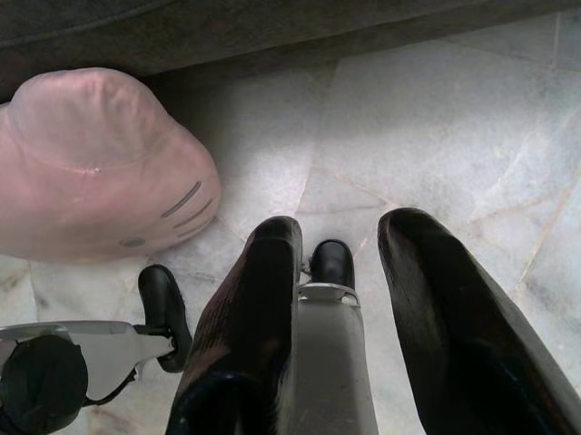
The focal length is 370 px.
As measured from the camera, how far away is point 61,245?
0.490 meters

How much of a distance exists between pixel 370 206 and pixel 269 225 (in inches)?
21.46

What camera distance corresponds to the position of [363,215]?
62.6 cm

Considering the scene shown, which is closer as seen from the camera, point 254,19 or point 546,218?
point 254,19

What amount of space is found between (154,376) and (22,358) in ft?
1.361

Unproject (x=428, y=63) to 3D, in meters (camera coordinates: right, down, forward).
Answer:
(0.225, -0.239, 0.597)

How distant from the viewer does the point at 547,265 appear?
1.952ft

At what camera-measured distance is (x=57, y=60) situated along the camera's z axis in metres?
0.322

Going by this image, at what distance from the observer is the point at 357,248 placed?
0.630 metres

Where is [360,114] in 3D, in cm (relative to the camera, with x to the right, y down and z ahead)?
(11.9, -16.1, 61.6)

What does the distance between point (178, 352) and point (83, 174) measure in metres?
0.380

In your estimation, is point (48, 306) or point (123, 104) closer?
point (123, 104)

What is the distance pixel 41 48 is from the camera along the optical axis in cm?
30.4

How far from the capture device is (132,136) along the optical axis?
0.397m

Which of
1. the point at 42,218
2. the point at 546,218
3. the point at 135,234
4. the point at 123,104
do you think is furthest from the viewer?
the point at 546,218

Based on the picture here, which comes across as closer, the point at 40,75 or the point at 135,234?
the point at 40,75

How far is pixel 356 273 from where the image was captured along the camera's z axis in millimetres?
632

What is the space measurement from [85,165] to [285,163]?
0.328m

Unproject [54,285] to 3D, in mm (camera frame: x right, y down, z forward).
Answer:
(-456, 145, 710)

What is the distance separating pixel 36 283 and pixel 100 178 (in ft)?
1.499

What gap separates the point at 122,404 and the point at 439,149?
2.449 ft

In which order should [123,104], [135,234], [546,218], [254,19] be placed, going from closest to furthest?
[254,19]
[123,104]
[135,234]
[546,218]

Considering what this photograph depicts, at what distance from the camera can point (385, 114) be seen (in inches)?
24.05
